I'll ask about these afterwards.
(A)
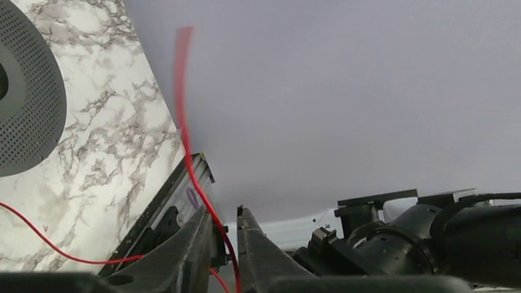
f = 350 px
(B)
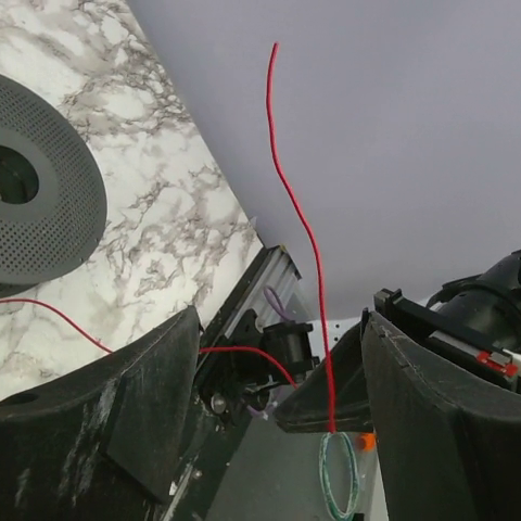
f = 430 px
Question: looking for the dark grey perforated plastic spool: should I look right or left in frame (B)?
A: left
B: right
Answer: A

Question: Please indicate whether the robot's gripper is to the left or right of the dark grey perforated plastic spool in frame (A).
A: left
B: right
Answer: B

